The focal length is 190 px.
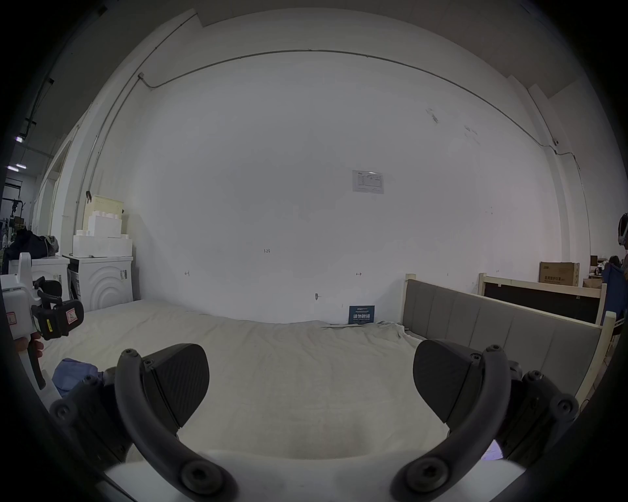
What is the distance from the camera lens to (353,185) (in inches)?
47.23

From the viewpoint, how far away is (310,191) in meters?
1.198

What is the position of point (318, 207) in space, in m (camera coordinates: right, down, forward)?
(0.024, -0.290, 1.197)

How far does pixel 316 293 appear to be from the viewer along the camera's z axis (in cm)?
118.6

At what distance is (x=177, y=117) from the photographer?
1202 mm

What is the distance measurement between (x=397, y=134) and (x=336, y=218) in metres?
0.891

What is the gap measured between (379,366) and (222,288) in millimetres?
1076

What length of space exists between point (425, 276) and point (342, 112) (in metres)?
1.415

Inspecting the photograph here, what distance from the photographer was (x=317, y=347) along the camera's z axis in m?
0.804

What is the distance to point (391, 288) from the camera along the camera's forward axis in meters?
1.189

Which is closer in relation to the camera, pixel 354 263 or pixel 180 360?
pixel 180 360

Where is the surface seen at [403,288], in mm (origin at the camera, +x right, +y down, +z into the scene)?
(618, 254, 1182)

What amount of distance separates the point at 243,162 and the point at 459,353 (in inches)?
57.46

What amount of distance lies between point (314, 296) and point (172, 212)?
1.291 metres

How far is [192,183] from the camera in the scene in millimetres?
1194

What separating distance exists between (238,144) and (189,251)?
893 millimetres

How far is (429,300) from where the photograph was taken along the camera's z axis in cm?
80.4

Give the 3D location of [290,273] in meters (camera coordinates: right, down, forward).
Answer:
(-0.152, 0.141, 1.188)

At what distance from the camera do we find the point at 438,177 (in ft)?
3.948

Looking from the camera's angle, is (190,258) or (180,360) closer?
(180,360)

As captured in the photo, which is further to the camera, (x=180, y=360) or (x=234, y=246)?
(x=234, y=246)
